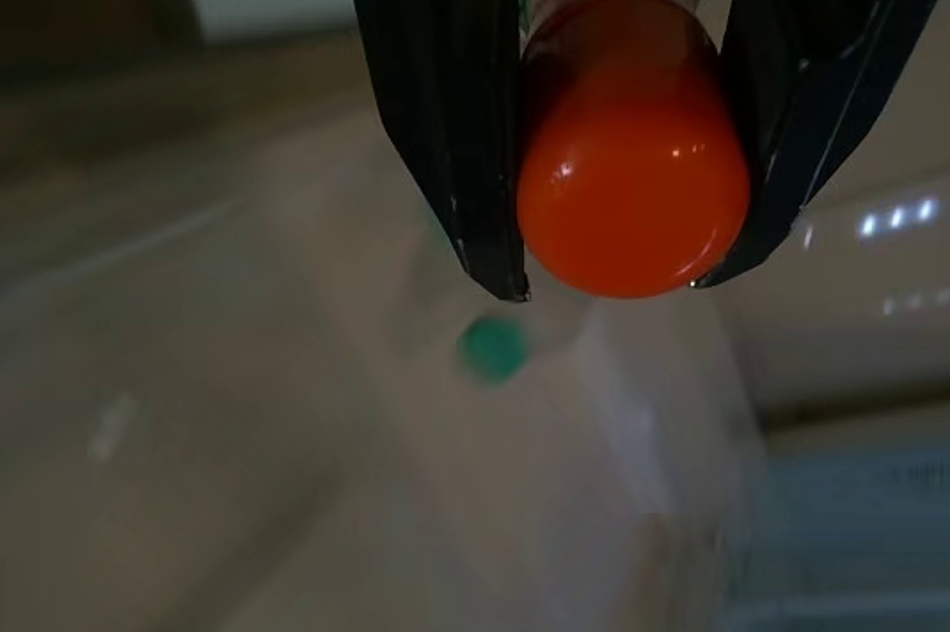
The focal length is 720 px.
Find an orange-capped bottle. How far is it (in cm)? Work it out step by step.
Location: (634, 185)
Opposite edges: (526, 121), (732, 121)
Apparent size = 732 - 526 = 206 px
Real size ≈ 2.1 cm
Distance = focal length * real size / apparent size = 720 * 2.1 / 206 = 7.3 cm
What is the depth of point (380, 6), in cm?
6.5
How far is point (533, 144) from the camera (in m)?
0.07
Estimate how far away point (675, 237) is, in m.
0.08
